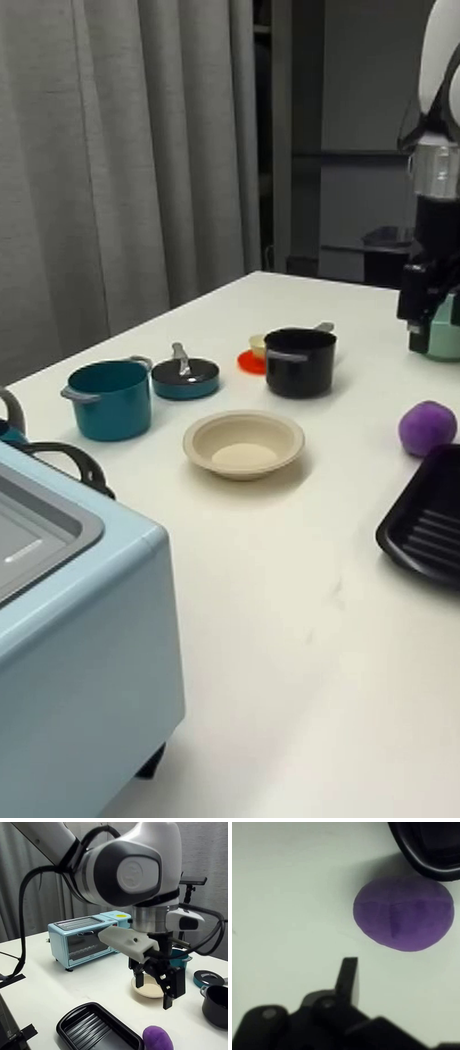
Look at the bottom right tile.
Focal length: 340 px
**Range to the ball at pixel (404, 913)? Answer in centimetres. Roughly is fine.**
25 cm

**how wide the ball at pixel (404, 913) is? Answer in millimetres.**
82 mm

